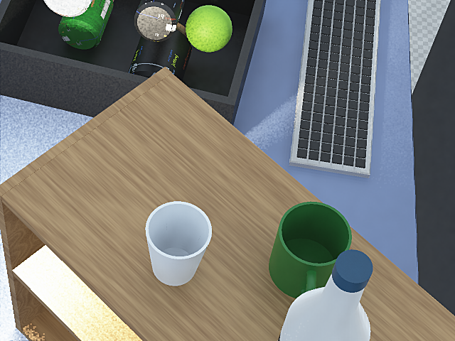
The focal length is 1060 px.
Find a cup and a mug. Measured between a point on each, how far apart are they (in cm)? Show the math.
Cup: pixel (177, 239), depth ≈ 115.6 cm
Mug: pixel (310, 243), depth ≈ 118.7 cm
Offset across the image ≈ 14.8 cm
Depth offset = 118.7 − 115.6 = 3.1 cm
Straight-line distance = √(offset across the image² + depth offset²) = √(14.8² + 3.1²) = 15.1 cm
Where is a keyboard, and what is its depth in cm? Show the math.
Pixel: (337, 87)
Edge pixels: (299, 84), (375, 89)
Apparent size = √((375 − 299)² + (89 − 84)²) = 76 px
True size ≈ 12.9 cm
Distance from the camera = focal length × true size ÷ apparent size = 1060 × 12.9 ÷ 76 = 179.9 cm
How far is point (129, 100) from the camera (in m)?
1.27
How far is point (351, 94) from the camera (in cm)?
176.8
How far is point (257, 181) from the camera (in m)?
1.23
